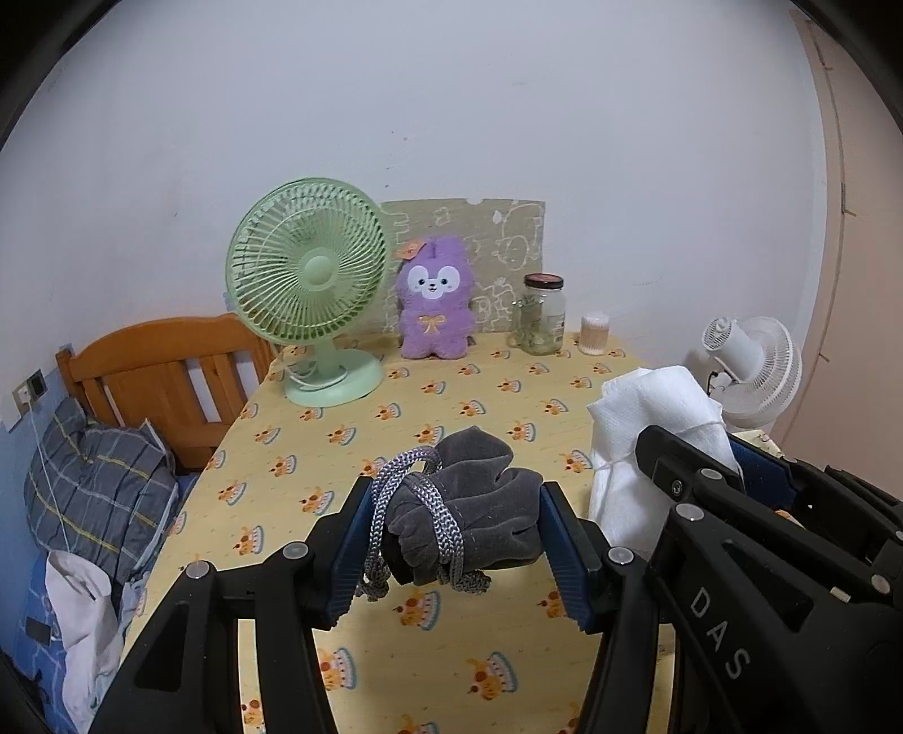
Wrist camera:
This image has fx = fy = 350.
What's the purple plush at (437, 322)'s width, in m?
0.122 m
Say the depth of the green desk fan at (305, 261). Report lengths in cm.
34.7 cm
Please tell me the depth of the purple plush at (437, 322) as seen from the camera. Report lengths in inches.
23.1 in
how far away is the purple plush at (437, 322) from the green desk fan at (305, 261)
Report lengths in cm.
27.7 cm
